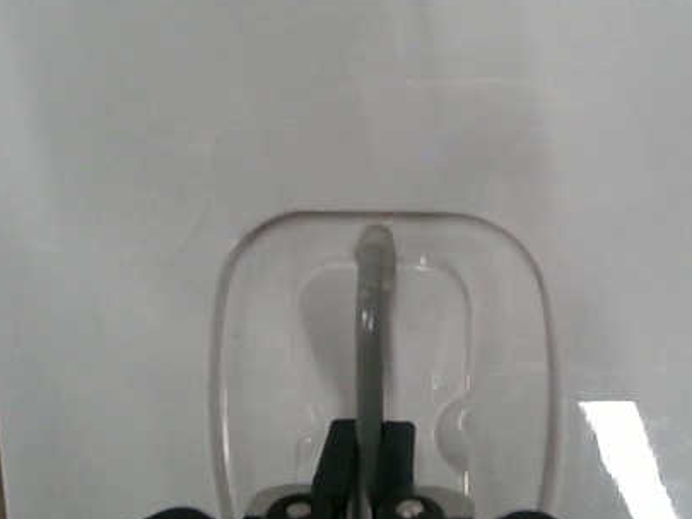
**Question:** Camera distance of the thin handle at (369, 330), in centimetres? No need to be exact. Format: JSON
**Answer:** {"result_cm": 17}

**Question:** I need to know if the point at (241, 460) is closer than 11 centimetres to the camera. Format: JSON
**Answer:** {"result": false}

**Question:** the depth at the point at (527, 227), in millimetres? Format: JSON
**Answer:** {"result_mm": 163}

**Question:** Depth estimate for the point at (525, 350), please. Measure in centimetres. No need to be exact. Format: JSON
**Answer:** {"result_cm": 17}

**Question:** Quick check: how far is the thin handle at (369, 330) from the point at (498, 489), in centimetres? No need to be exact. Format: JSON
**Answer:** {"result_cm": 6}

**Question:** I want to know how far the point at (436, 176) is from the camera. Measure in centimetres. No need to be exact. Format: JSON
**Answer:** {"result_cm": 17}

